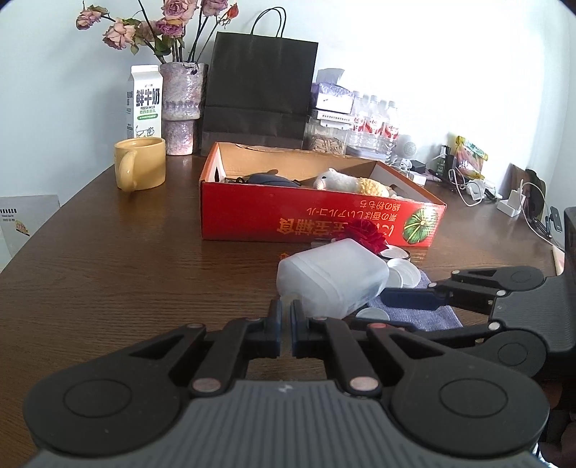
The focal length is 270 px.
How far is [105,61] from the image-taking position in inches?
20.36

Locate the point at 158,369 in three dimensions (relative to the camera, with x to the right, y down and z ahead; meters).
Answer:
(-0.034, 0.035, 0.061)

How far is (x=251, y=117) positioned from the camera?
1.988 ft

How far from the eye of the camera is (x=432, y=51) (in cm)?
64.5

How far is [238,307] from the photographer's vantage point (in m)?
0.221

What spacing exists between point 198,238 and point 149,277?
0.085 meters

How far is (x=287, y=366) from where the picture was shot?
0.580ft

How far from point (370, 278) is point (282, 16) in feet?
2.417

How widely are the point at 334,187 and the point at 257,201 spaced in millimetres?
152

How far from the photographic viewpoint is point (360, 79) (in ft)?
2.242

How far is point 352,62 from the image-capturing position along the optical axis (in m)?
0.654

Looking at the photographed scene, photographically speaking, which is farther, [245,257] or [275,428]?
[245,257]

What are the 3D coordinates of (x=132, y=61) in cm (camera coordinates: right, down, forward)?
(-43.5, -50.8, 54.2)

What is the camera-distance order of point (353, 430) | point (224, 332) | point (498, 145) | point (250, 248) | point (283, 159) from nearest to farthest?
point (353, 430) < point (224, 332) < point (250, 248) < point (283, 159) < point (498, 145)

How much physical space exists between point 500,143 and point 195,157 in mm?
1235

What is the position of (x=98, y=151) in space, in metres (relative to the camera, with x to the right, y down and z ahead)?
(-0.583, -0.276, 0.651)

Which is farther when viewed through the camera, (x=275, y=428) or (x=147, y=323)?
(x=147, y=323)

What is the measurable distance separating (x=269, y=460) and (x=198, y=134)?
0.707m

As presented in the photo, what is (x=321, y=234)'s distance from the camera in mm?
321

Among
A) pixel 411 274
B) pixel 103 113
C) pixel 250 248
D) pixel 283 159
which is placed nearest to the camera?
pixel 411 274

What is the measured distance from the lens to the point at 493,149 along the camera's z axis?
870 mm

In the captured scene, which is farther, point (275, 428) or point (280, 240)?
point (280, 240)

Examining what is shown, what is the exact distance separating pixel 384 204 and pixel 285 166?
242mm
